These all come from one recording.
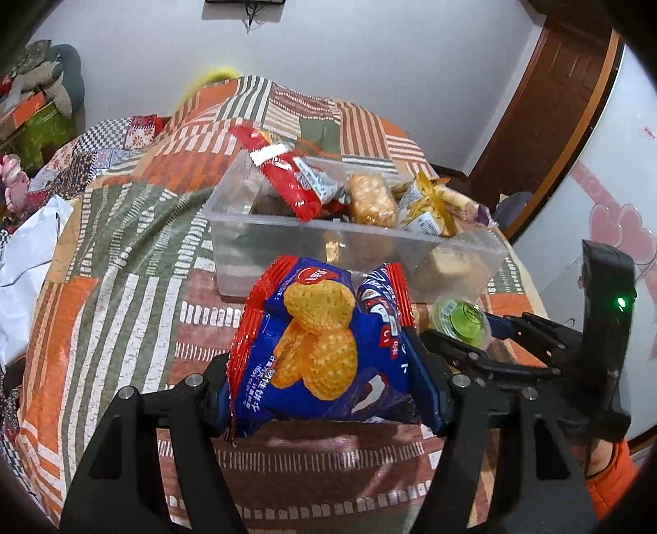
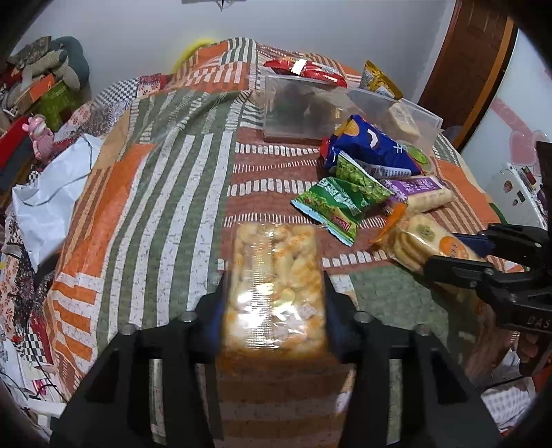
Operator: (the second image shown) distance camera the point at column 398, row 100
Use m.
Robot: approx. 0.197m
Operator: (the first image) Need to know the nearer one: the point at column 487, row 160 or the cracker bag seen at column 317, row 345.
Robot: the cracker bag seen at column 317, row 345
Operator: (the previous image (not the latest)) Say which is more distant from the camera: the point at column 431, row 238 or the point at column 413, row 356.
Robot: the point at column 431, row 238
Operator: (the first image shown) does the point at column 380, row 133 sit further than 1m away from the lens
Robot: no
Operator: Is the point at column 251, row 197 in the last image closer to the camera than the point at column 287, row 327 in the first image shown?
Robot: no
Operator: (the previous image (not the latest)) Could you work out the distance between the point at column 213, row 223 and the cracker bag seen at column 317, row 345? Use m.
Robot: approx. 0.099m
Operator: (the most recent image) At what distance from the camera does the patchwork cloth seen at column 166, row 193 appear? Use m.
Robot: approx. 0.176m
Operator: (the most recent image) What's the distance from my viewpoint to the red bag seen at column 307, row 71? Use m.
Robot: approx. 0.185m
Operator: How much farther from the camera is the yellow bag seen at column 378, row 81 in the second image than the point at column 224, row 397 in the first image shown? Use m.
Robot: 0.127m
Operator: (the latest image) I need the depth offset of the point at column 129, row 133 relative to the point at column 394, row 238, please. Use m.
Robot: approx. 0.126m
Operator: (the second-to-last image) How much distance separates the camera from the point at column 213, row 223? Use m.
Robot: approx. 0.138m
